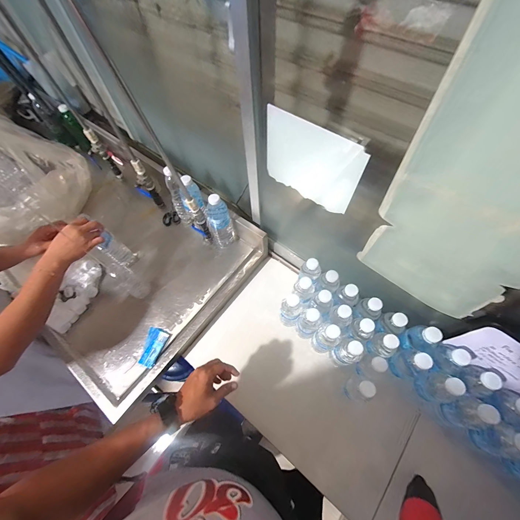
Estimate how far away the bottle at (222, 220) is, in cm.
78.6
